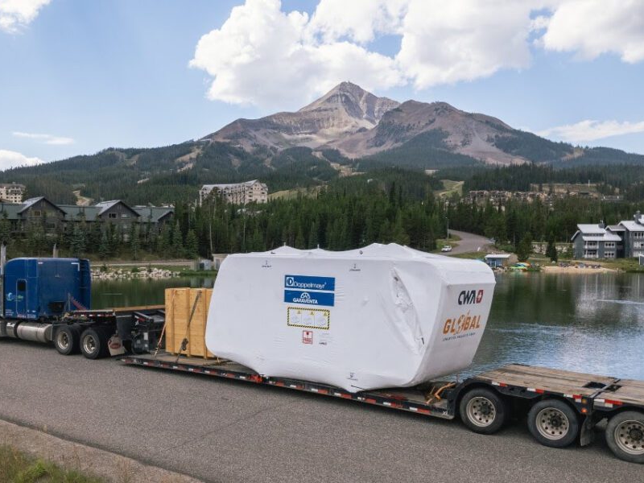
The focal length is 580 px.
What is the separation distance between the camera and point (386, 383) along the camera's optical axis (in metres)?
12.8

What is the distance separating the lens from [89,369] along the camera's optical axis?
17740 millimetres

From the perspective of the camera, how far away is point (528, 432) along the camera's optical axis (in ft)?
38.3

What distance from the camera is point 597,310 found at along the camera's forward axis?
181ft

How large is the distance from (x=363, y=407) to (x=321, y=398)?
126 cm

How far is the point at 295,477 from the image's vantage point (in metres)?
9.39

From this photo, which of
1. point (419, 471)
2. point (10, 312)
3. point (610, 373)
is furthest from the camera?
point (610, 373)

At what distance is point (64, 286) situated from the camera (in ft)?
75.5

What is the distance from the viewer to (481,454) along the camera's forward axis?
10.4 meters

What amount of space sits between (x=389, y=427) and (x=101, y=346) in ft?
36.9

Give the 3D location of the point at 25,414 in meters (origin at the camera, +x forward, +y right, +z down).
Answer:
(12.91, -6.60, 3.86)

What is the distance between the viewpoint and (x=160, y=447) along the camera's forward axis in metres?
10.8

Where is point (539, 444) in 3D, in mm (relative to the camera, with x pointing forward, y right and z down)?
(10950, 4104, 3833)

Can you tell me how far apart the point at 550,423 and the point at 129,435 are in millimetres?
8138

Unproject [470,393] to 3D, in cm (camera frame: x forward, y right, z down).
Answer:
(1178, 301, 308)

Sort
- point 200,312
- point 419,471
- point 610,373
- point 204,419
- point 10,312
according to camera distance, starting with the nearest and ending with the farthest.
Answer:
point 419,471 → point 204,419 → point 200,312 → point 10,312 → point 610,373

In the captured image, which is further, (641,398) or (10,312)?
(10,312)

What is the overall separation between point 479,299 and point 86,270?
16837 millimetres

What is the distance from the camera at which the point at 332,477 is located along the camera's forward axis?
30.8 feet

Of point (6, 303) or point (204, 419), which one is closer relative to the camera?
point (204, 419)

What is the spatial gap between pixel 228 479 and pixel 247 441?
1822 mm

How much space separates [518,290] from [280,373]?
228 ft

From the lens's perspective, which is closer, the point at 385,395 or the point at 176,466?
the point at 176,466
